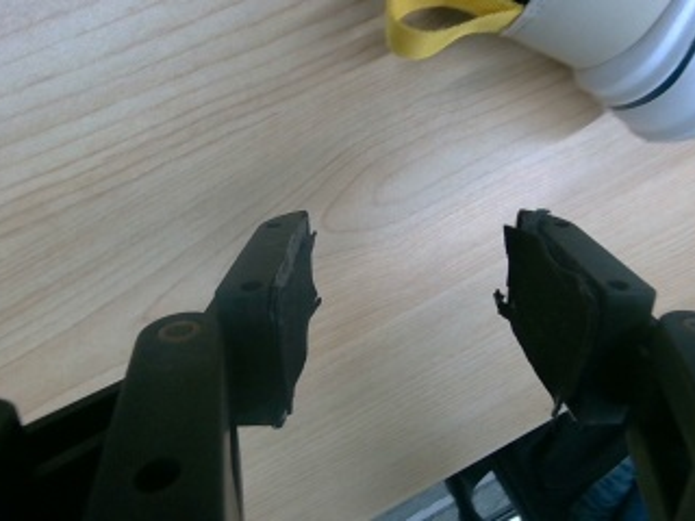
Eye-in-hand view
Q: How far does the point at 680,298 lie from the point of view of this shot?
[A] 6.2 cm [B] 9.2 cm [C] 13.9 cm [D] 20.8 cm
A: D
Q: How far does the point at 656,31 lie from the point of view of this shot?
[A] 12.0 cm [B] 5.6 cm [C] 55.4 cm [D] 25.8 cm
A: A
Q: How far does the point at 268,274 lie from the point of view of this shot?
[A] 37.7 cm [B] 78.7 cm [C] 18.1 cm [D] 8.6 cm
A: D
